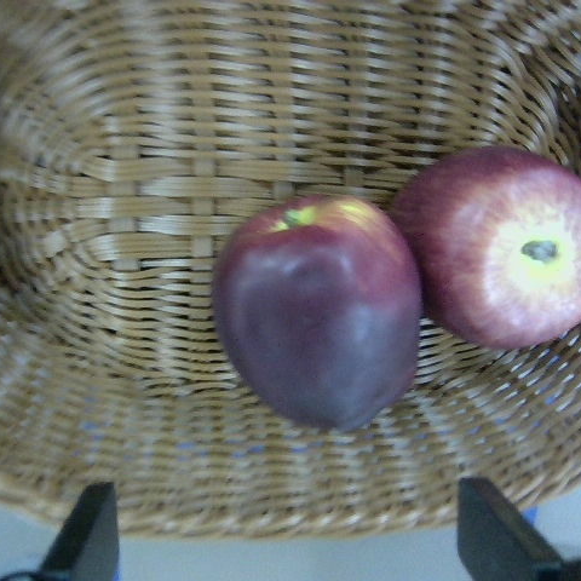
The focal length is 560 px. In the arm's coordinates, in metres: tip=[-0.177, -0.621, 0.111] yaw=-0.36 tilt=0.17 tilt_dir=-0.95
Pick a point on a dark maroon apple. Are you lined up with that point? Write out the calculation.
Dark maroon apple: at (318, 303)
Going straight down, the gripper lands at: (235, 368)
Error right in the image: about 0.019 m
Error up in the image: about 0.047 m
Image right, in the arm's axes = (cos(yaw), sin(yaw)) = (cos(-0.36), sin(-0.36)) = (0.936, -0.352)
Image up, in the arm's axes = (-sin(yaw), cos(yaw)) = (0.352, 0.936)
Move = error right * image right + error up * image up = 0.019 * (0.936, -0.352) + 0.047 * (0.352, 0.936) = (0.034, 0.037) m
Target = tip + move = (-0.177, -0.621) + (0.034, 0.037) = (-0.143, -0.584) m
Distance to move = sqrt(0.034^2 + 0.037^2) = 0.050 m
Lined up (within 0.02 m)? 0.050 >= 0.02, so no
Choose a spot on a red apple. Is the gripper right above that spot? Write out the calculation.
Red apple: at (512, 239)
Going straight down, the gripper lands at: (235, 368)
Error right in the image: about 0.089 m
Error up in the image: about 0.065 m
Image right, in the arm's axes = (cos(yaw), sin(yaw)) = (cos(-0.36), sin(-0.36)) = (0.936, -0.352)
Image up, in the arm's axes = (-sin(yaw), cos(yaw)) = (0.352, 0.936)
Move = error right * image right + error up * image up = 0.089 * (0.936, -0.352) + 0.065 * (0.352, 0.936) = (0.106, 0.030) m
Target = tip + move = (-0.177, -0.621) + (0.106, 0.030) = (-0.071, -0.591) m
Distance to move = sqrt(0.106^2 + 0.030^2) = 0.110 m
Lined up (within 0.02 m)? 0.110 >= 0.02, so no
